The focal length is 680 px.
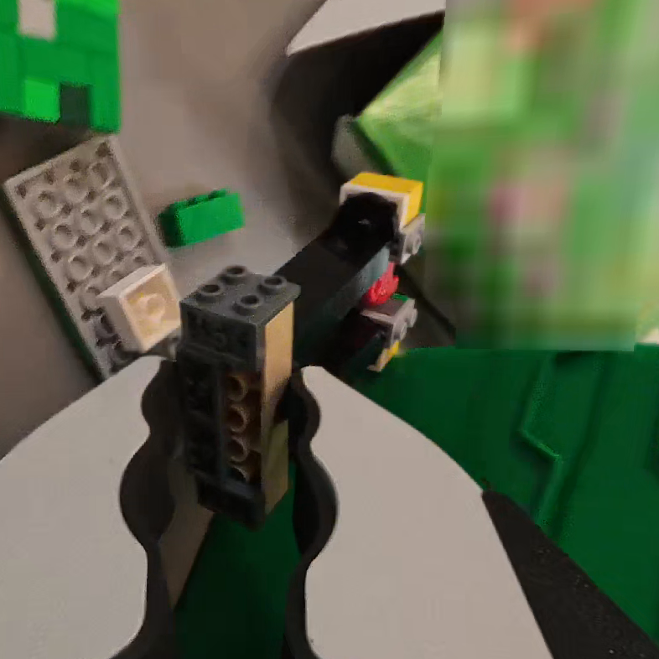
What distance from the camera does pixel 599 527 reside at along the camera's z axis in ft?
0.445

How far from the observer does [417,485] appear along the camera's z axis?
96 mm

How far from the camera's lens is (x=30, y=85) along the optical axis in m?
0.142

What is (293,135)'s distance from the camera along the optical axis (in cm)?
22.9

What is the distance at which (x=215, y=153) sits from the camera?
0.665ft

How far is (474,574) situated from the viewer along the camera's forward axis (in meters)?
0.081
